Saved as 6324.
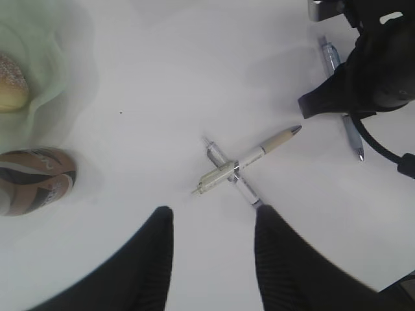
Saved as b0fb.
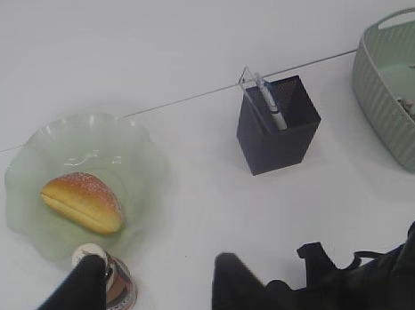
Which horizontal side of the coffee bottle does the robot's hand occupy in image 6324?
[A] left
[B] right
B
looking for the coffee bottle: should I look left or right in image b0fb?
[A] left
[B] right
A
